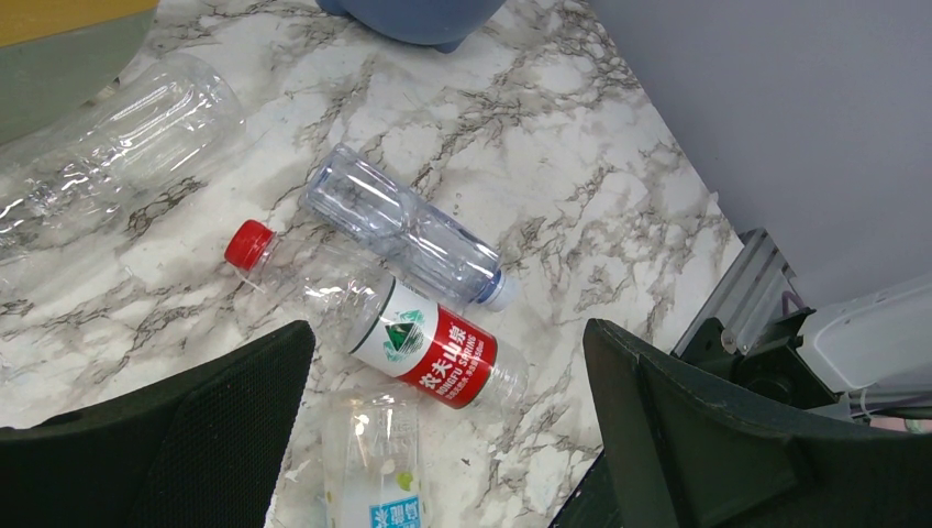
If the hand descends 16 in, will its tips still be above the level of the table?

No.

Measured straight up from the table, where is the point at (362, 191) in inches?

1.4

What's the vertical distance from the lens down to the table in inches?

14.0

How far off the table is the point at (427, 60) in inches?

0.0

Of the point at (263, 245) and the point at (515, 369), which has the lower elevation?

point at (263, 245)

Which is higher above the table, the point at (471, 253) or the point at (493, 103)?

point at (471, 253)

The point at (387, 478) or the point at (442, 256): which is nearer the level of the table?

point at (442, 256)

